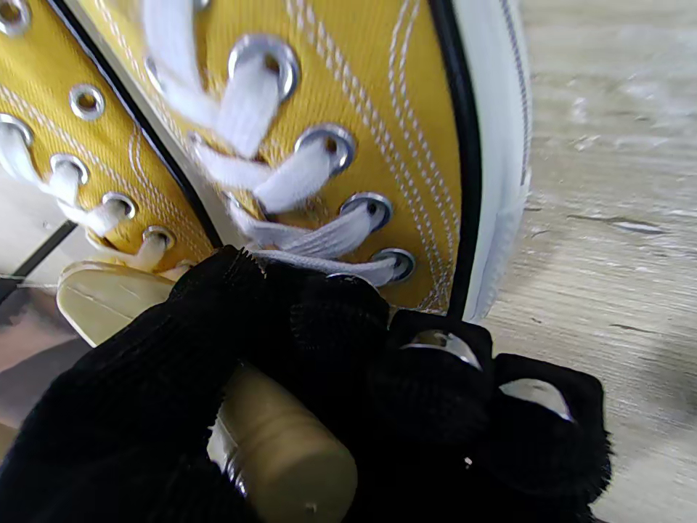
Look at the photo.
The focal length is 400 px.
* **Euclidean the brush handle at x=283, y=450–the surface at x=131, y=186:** 4 in
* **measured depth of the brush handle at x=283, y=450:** 3 in
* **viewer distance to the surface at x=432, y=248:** 4 in
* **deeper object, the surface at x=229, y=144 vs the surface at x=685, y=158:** the surface at x=685, y=158
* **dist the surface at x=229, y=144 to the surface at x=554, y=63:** 3 in
